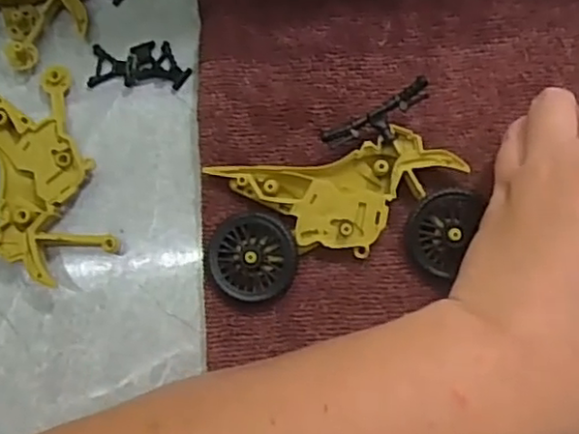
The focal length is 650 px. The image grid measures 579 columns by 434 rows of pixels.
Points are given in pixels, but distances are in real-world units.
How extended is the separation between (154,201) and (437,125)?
0.13 metres

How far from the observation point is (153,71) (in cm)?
30.1

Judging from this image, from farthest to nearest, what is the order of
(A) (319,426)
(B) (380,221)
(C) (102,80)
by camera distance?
1. (C) (102,80)
2. (B) (380,221)
3. (A) (319,426)

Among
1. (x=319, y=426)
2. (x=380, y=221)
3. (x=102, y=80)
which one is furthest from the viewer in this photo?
(x=102, y=80)

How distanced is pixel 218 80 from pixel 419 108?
9.0 centimetres

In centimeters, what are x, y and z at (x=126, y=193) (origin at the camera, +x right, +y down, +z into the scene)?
(-7.5, -1.1, 29.7)

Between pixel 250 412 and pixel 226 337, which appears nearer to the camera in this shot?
pixel 250 412

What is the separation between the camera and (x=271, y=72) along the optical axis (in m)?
0.29

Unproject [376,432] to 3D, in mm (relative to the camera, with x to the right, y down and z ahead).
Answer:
(26, 64, 197)

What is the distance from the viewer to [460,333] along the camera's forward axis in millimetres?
205

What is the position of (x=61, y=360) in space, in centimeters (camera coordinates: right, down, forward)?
(-10.1, 6.3, 29.0)

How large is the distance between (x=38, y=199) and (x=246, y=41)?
0.386ft

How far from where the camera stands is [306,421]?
0.668ft

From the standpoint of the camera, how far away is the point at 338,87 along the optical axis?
289 mm

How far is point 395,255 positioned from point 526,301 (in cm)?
8.2

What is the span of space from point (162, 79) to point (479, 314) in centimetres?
17.9

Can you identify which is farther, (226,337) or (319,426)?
(226,337)

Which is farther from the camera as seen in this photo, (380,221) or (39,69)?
(39,69)

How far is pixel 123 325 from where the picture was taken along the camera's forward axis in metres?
0.29

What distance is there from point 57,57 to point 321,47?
0.12 meters

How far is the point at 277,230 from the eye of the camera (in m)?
0.27

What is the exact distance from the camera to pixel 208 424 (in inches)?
8.27

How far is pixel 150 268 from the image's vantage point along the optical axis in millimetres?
291
